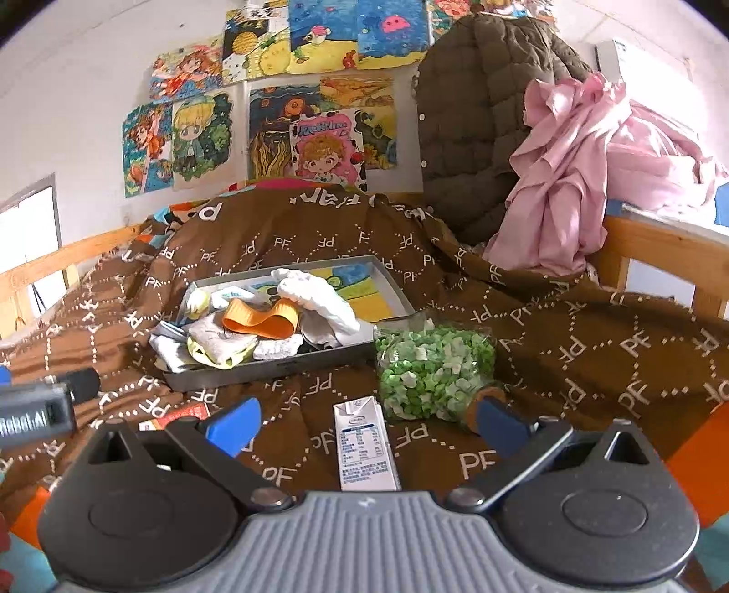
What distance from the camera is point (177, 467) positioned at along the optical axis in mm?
74

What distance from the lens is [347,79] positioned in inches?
39.65

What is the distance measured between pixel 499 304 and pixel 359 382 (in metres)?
0.225

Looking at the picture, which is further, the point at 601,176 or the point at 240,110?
the point at 240,110

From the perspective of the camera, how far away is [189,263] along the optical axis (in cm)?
64.1

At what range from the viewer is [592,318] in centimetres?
31.1

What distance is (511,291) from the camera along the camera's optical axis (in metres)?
0.446

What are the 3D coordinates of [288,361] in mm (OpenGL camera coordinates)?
(-102, -55, -420)

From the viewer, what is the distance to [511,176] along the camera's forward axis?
62.7 centimetres

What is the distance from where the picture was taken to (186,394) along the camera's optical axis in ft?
1.329

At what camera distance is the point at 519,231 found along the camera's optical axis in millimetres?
495

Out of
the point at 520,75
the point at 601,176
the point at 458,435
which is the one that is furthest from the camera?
the point at 520,75

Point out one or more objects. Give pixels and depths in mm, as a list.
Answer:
- grey tray (274,367): 419 mm
- bed (570,319): 337 mm

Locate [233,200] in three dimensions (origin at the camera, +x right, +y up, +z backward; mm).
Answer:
(-346, 298, -781)

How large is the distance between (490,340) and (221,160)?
3.827ft

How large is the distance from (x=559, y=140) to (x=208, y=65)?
124.9 centimetres

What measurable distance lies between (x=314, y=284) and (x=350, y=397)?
0.529 feet

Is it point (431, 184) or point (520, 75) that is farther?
point (431, 184)
